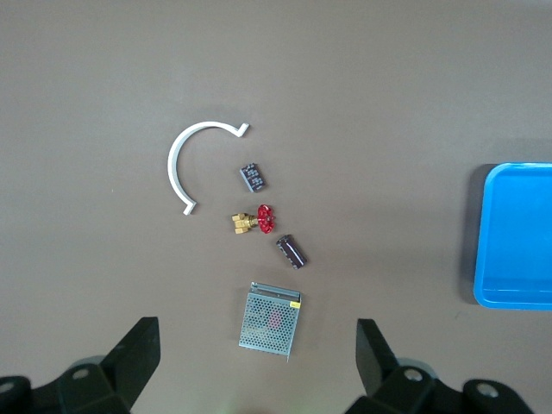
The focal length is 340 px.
distance from fingertips to the red valve at (x=265, y=216): 16.7 in
